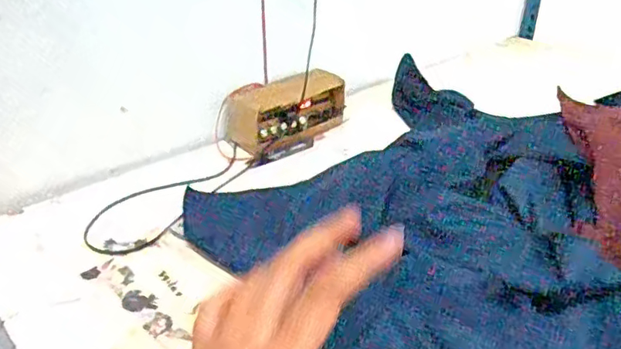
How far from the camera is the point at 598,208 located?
0.518 meters

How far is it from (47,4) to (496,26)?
997 mm

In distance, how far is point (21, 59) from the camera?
529 mm

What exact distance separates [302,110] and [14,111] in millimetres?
393

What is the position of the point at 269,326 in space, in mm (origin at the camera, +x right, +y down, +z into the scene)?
(-19, 68, 246)

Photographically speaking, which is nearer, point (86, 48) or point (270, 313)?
point (270, 313)

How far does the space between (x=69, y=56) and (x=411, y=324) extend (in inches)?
17.95

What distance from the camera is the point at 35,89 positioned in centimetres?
58.2

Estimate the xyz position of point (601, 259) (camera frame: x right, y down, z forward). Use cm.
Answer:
(24.9, 7.2, 47.0)

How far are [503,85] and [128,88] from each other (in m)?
0.718

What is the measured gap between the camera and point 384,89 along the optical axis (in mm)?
977

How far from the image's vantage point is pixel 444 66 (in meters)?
1.093

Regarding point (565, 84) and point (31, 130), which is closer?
point (31, 130)

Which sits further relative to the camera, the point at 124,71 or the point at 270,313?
the point at 124,71

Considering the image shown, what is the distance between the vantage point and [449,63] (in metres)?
1.103

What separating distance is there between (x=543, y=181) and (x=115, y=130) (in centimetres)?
53.3

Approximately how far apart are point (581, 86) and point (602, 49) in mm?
182

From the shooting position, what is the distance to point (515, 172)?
0.573 meters

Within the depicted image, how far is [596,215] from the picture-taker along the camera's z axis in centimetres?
51.2

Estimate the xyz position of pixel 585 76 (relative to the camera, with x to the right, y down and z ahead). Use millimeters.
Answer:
(566, -203, 1132)

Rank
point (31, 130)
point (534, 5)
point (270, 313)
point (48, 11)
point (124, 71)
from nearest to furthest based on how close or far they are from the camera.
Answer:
point (270, 313)
point (48, 11)
point (31, 130)
point (124, 71)
point (534, 5)

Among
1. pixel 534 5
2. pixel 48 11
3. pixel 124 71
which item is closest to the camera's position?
pixel 48 11

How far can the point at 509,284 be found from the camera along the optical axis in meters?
0.452
